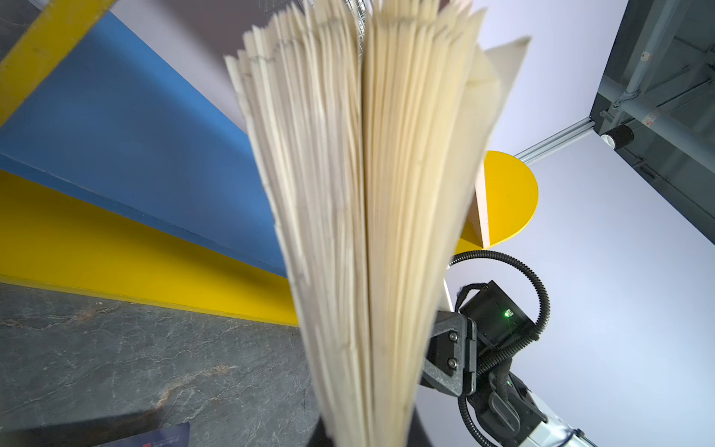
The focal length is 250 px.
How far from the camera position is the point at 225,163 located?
1.018 ft

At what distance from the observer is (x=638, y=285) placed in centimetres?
66.2

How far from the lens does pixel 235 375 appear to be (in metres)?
0.36

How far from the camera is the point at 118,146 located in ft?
0.65

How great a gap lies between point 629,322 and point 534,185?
50.6 centimetres

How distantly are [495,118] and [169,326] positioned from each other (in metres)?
0.40

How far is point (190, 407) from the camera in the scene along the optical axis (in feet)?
0.96

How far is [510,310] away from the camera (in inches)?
11.47

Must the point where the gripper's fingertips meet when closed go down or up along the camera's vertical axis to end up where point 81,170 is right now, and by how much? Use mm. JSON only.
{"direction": "up", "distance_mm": 82}

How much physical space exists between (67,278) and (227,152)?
19.1cm

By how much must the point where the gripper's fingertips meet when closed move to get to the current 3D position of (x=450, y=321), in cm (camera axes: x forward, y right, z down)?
(13.4, 8.2, 3.5)

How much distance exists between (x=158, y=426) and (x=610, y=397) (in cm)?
90.6

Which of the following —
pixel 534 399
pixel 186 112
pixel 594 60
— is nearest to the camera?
pixel 186 112

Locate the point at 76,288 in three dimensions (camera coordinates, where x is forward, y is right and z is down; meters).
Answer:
(0.243, -0.277, 0.062)

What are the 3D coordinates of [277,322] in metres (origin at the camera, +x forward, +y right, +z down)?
(0.470, -0.158, 0.180)

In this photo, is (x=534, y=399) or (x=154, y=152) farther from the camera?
(x=534, y=399)

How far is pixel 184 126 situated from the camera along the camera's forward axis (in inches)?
10.77

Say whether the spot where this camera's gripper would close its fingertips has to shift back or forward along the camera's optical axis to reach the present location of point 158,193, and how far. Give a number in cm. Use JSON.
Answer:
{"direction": "forward", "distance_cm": 11.9}

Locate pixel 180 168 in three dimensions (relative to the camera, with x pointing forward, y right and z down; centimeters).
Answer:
(24.4, -17.7, -4.7)

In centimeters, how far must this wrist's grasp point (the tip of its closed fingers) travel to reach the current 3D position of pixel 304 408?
45.3

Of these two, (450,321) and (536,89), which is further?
(536,89)

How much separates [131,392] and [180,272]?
13.0cm

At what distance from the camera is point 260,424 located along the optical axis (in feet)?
1.19

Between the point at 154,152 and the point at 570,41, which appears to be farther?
the point at 570,41

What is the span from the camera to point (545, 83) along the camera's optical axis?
2.286ft

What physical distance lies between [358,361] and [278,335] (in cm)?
46.7

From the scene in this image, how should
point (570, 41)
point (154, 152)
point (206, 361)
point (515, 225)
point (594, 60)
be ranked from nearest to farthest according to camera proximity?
1. point (154, 152)
2. point (206, 361)
3. point (515, 225)
4. point (570, 41)
5. point (594, 60)
